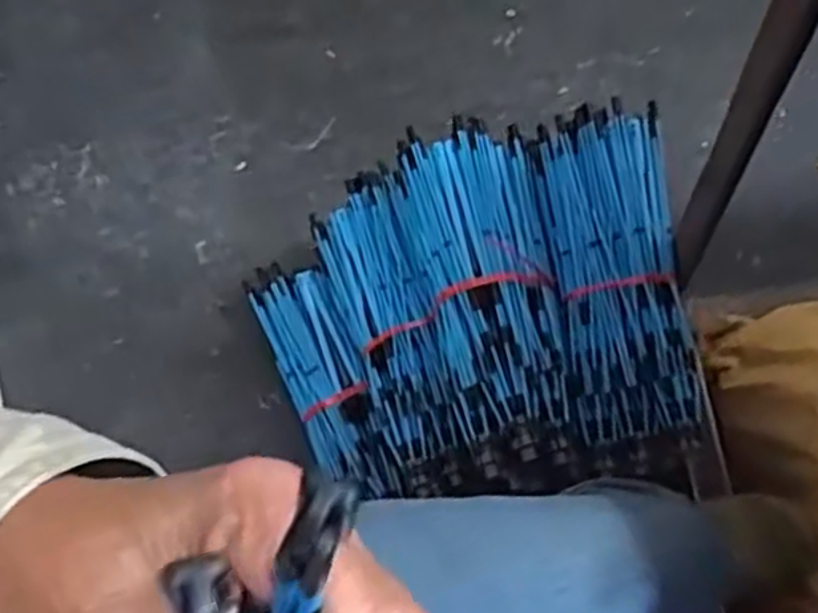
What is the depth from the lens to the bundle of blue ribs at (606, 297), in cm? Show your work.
Edge pixels: (587, 106), (639, 440)
Actual span parallel to the image plane ≈ 29.1 cm
Span in the image = √((639 − 587)² + (440 − 106)²) = 338 px
Focal length ≈ 890 px
Distance = focal length × actual span / span in the image = 890 × 29.1 / 338 = 76.6 cm
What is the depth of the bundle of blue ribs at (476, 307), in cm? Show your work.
Edge pixels: (468, 121), (495, 488)
Actual span parallel to the image plane ≈ 32.5 cm
Span in the image = √((495 − 468)² + (488 − 121)²) = 368 px
Distance = focal length × actual span / span in the image = 890 × 32.5 / 368 = 78.6 cm
